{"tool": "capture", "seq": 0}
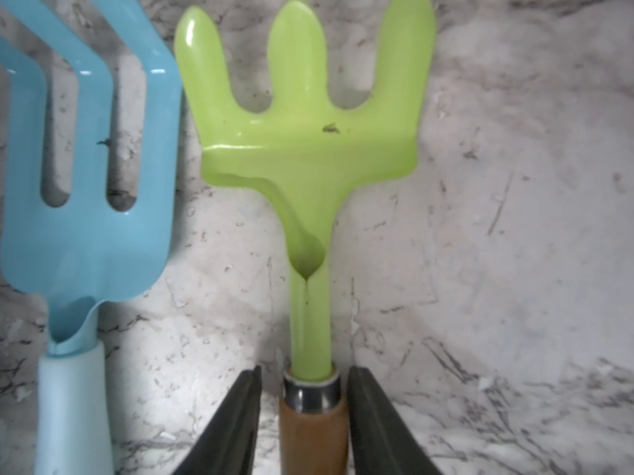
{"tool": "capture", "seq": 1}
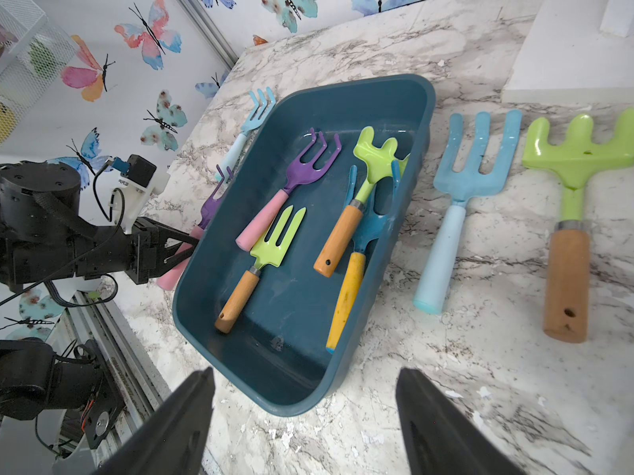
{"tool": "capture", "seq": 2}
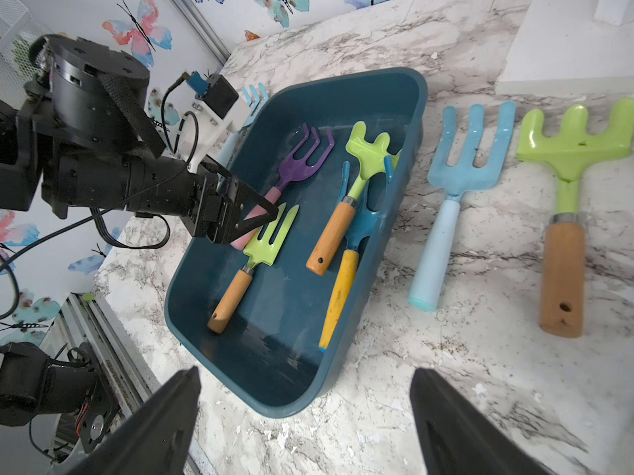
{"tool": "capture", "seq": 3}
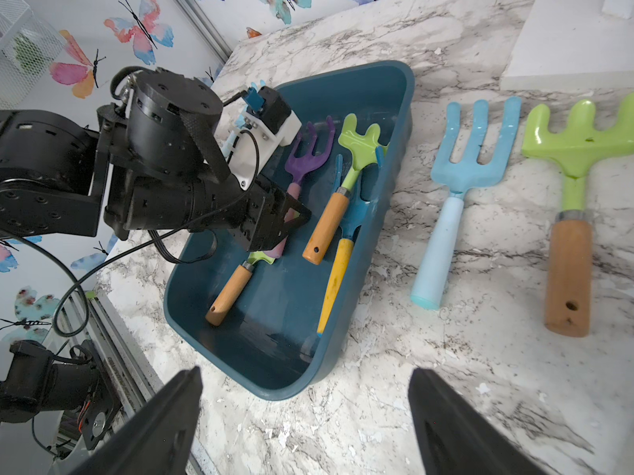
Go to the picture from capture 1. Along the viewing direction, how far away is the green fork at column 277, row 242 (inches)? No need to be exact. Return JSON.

{"result_in": 15}

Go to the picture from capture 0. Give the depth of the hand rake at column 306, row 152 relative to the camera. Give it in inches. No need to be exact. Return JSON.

{"result_in": 3}

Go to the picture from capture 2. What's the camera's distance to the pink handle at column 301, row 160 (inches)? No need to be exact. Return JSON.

{"result_in": 15}

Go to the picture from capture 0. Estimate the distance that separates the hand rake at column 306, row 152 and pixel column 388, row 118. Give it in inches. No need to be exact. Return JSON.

{"result_in": 1}

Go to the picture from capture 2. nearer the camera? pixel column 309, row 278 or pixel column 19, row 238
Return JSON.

{"result": "pixel column 309, row 278"}

